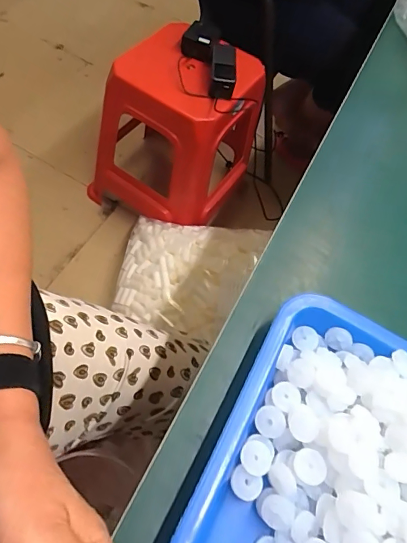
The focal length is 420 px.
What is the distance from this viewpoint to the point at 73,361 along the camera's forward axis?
50.5 cm

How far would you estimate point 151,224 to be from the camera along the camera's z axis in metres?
1.094

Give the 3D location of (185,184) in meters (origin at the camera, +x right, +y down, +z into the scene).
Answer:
(-0.045, -0.221, 1.035)

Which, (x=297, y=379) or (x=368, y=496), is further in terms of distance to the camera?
(x=297, y=379)

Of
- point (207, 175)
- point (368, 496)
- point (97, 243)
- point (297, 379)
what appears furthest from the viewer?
point (97, 243)

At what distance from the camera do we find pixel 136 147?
1.440 m

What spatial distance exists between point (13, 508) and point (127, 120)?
120.2 centimetres

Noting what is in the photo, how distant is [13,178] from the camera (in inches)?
11.99

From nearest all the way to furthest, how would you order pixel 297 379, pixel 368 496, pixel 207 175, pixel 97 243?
1. pixel 368 496
2. pixel 297 379
3. pixel 207 175
4. pixel 97 243

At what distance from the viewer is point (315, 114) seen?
1354 millimetres

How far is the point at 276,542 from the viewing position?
310 mm

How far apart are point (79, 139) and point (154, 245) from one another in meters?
0.945

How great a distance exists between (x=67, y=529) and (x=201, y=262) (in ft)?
2.602

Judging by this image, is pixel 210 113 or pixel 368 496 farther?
pixel 210 113

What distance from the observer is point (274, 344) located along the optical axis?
1.132 ft

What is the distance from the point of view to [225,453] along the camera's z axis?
0.311 metres

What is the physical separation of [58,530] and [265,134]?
1560mm

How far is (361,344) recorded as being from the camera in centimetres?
37.2

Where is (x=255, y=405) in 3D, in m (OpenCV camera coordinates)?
(0.038, 0.098, 0.332)

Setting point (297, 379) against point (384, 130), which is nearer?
point (297, 379)

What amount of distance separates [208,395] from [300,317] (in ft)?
0.334

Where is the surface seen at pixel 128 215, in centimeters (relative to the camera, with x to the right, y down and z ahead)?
(-23.5, -17.7, 128.2)

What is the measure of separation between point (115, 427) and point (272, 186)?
1.094m
